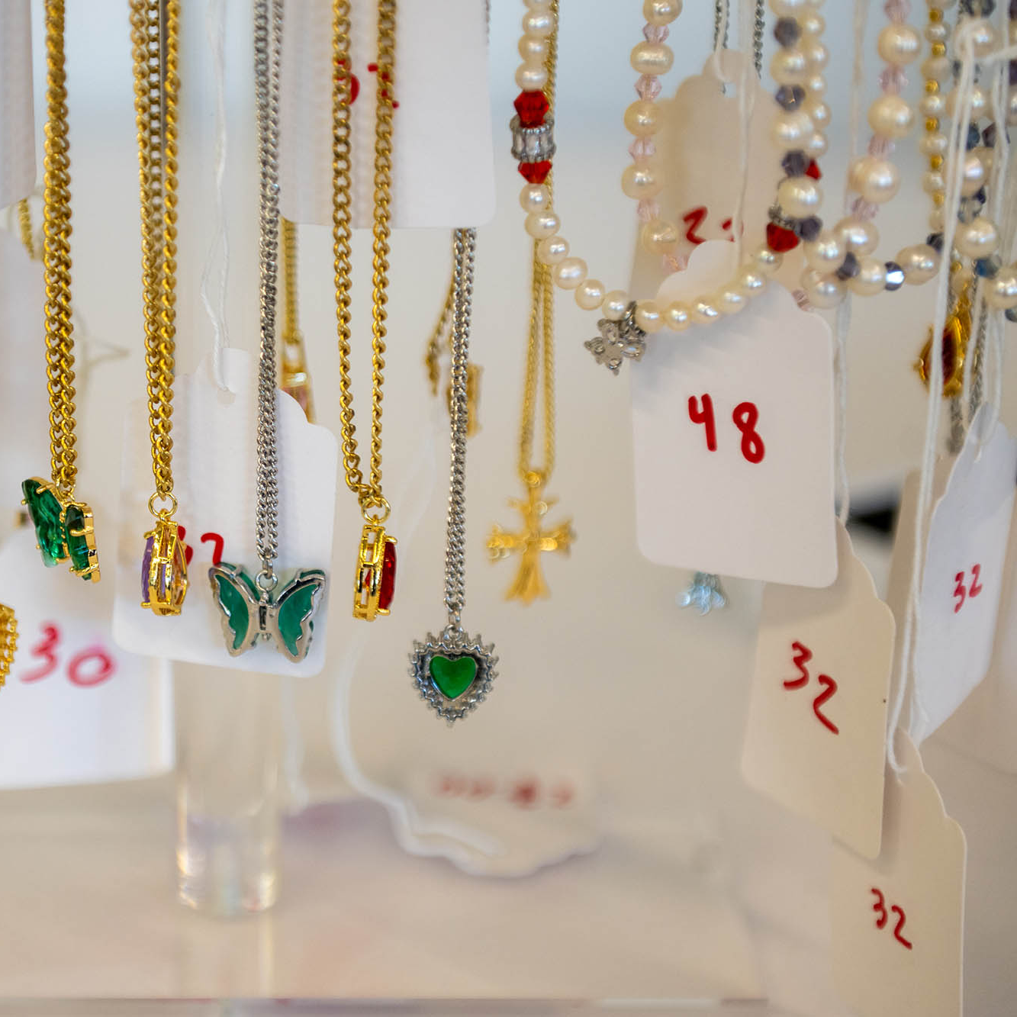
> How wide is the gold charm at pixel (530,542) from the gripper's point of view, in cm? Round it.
About 2 cm, judging by the image.
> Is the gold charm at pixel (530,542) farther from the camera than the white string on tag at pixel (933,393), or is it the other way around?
The gold charm, it's more distant.
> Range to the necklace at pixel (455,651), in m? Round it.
0.37 m, roughly.
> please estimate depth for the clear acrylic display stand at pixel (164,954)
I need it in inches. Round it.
It's 16 in away.
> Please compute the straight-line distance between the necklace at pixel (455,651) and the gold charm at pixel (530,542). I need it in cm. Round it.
It comes to 7 cm.
